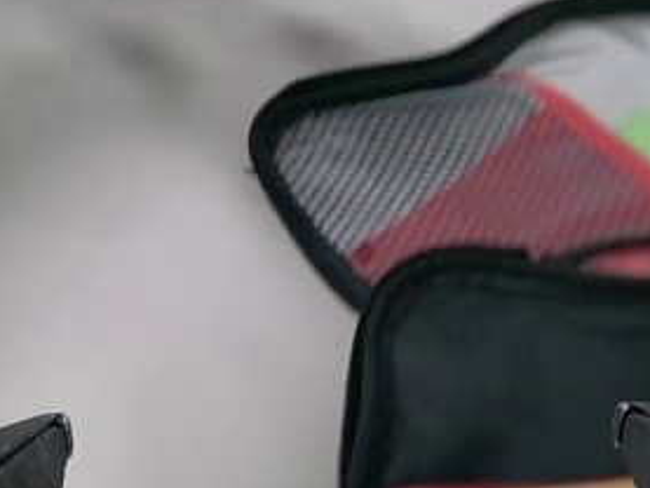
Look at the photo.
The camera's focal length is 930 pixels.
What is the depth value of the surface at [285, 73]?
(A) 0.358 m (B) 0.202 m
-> A
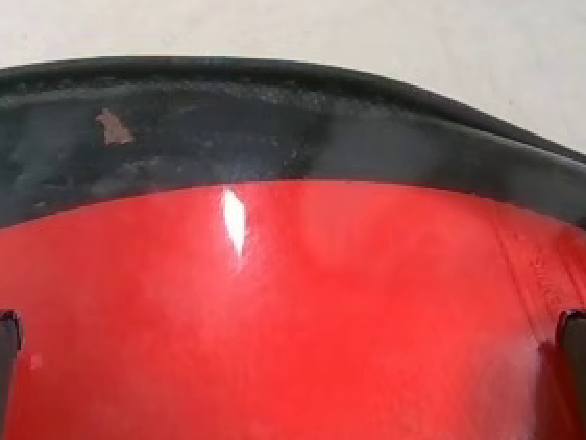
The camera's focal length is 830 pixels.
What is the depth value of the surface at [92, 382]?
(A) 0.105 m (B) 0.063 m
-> A
